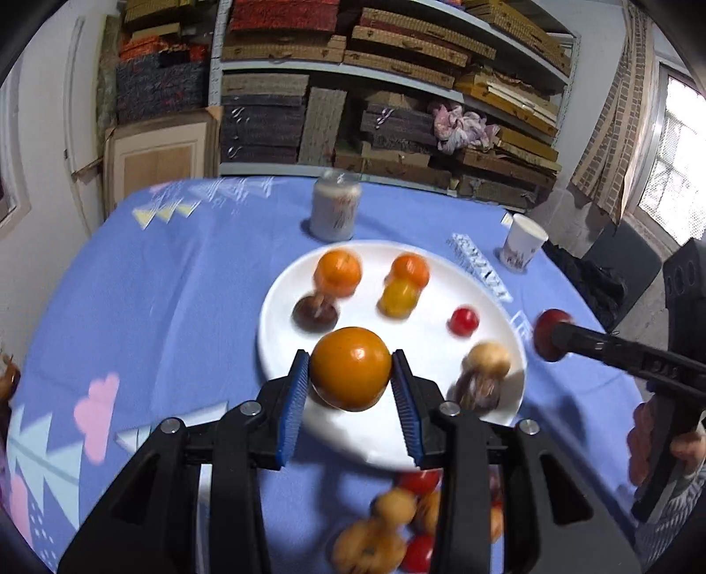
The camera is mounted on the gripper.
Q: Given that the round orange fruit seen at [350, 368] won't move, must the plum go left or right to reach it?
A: left
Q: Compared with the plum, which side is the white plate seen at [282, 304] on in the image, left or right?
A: left
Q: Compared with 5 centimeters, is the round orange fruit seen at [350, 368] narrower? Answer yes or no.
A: yes
